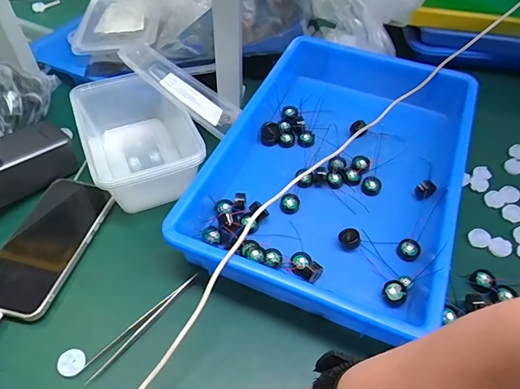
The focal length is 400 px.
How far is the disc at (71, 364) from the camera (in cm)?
33.2
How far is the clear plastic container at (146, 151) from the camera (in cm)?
46.3
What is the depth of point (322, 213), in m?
0.419
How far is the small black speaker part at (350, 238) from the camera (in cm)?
40.9
